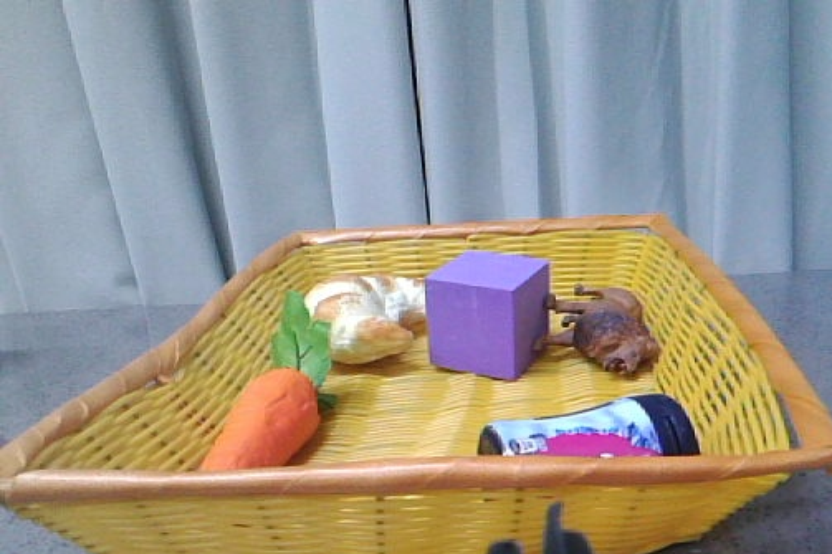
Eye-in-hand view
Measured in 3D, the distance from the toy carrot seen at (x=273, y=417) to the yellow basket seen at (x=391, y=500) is 14.4 cm.
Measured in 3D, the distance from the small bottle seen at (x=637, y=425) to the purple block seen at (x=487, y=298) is 19.0 cm.
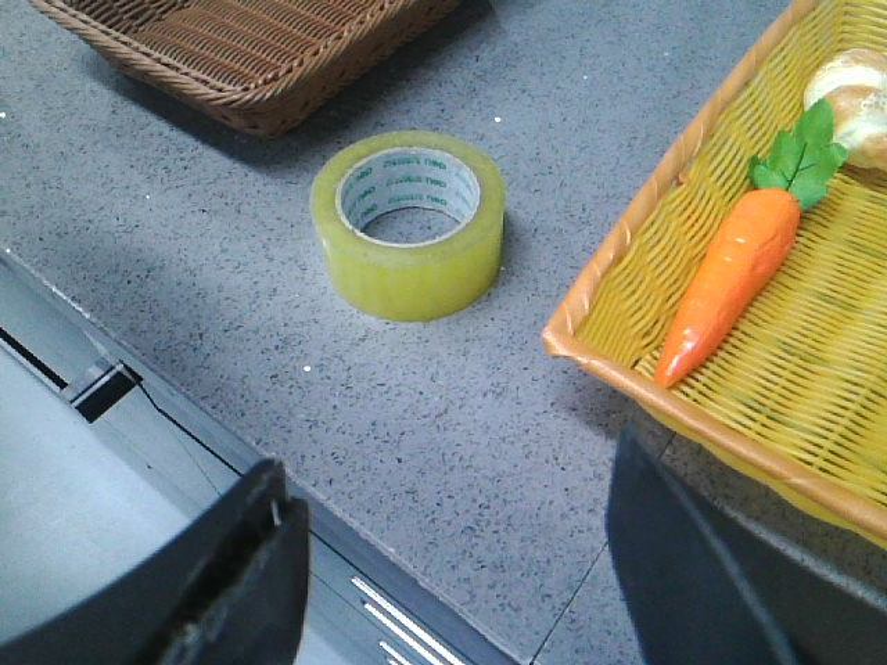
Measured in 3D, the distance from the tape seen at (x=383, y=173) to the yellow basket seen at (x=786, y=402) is 25.7 cm.
